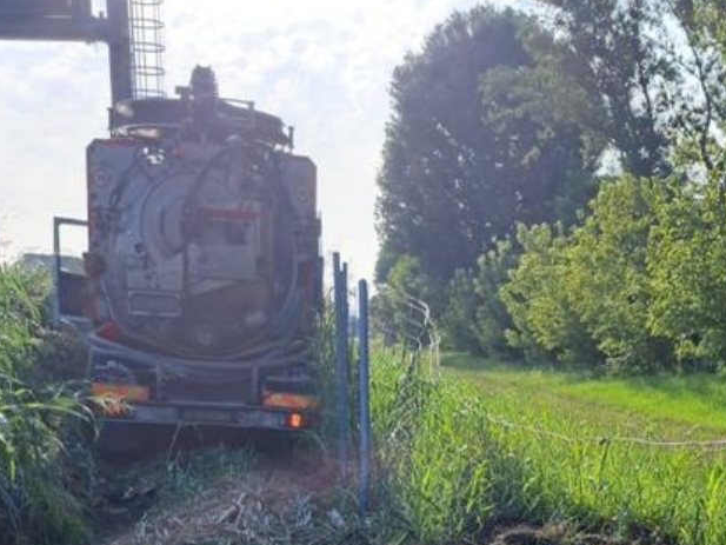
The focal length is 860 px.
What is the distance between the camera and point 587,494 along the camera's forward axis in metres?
3.97

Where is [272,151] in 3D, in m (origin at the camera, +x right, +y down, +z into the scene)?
(-0.70, -0.96, 6.91)

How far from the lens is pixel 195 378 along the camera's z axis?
6.44 m

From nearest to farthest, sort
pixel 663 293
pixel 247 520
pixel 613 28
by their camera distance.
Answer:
pixel 247 520, pixel 663 293, pixel 613 28

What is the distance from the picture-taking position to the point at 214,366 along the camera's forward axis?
648cm

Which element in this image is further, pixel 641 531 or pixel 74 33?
pixel 74 33

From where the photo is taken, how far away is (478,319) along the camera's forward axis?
94.2 feet

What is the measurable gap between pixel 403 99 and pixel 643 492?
34019 millimetres

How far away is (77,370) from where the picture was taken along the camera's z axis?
22.4 feet

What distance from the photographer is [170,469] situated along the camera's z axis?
5.78m

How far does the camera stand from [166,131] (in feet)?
22.9

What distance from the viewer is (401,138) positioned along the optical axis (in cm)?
3654

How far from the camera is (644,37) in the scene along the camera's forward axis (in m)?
26.0

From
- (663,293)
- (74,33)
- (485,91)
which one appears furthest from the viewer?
(485,91)

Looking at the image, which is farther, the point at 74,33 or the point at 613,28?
the point at 613,28

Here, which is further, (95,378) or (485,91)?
(485,91)

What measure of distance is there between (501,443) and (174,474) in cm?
220

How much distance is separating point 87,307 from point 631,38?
902 inches

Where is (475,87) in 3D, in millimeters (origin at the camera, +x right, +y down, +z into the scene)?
(4756, -7706, 35840)

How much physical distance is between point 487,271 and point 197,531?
82.2ft

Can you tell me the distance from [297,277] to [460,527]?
3611 millimetres

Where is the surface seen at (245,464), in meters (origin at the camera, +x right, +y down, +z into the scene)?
(-0.78, 1.28, 5.81)

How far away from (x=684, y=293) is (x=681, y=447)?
31.4ft
